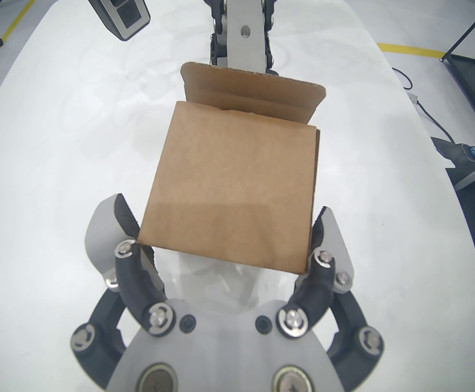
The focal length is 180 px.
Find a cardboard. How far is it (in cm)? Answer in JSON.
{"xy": [233, 188], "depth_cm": 9.2}
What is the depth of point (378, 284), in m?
0.154
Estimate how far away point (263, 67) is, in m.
0.092
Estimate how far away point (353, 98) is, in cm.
22.9
